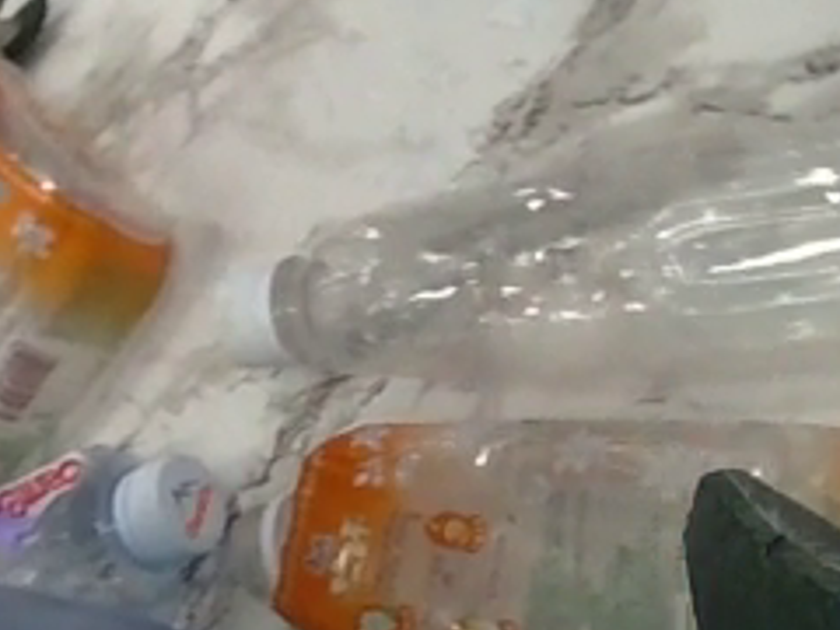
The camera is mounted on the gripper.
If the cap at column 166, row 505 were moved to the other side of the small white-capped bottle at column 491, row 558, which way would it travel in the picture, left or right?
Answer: right
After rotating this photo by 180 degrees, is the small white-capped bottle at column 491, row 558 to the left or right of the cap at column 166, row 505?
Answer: left
